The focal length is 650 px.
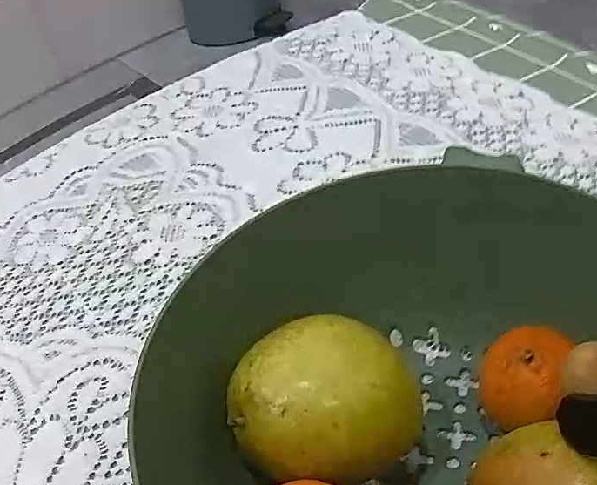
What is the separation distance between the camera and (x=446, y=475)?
24.0 cm

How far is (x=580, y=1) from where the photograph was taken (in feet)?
5.451

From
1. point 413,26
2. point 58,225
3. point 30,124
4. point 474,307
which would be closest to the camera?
point 474,307

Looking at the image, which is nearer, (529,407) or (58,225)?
(529,407)

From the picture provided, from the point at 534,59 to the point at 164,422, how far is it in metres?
0.428

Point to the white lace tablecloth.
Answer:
[3,317]

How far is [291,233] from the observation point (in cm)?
24.9

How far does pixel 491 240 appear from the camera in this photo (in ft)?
0.851

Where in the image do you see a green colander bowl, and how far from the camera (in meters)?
(307,247), 0.253 meters

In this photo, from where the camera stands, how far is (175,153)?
44.5 centimetres

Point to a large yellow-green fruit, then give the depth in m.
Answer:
[325, 397], 0.206 m

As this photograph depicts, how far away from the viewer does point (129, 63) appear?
162.2 cm

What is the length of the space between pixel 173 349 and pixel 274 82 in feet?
1.095

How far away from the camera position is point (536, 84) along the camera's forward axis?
46.0 cm

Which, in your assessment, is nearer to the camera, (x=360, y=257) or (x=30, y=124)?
(x=360, y=257)

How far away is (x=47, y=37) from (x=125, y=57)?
231 mm

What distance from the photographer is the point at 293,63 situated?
1.711 feet

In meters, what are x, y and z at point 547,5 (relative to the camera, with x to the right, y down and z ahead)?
(0.656, -0.689, 1.641)

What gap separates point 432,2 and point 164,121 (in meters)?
0.289

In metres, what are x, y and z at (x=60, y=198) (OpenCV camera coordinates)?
(-0.165, -0.036, 0.432)
